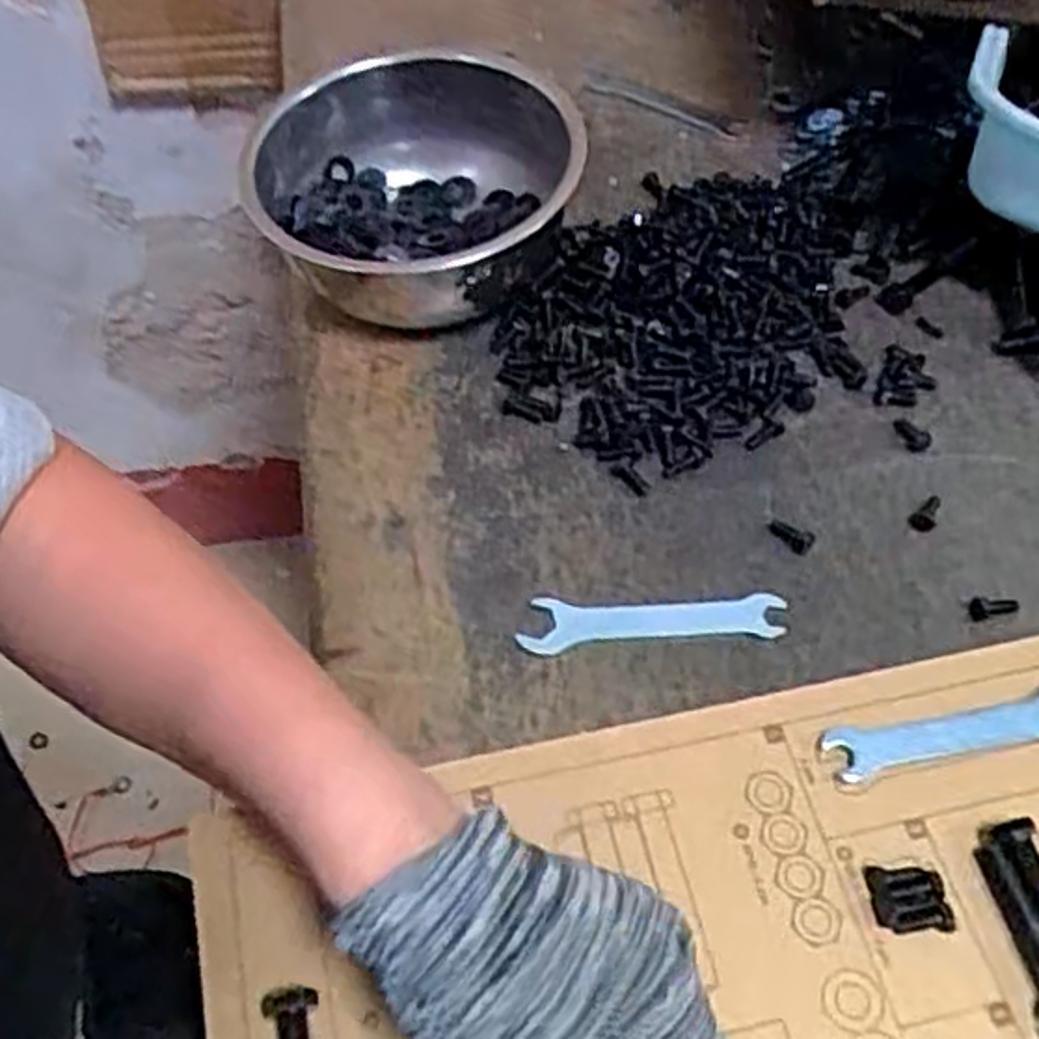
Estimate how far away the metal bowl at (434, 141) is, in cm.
55.7
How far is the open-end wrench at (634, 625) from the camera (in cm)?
45.9
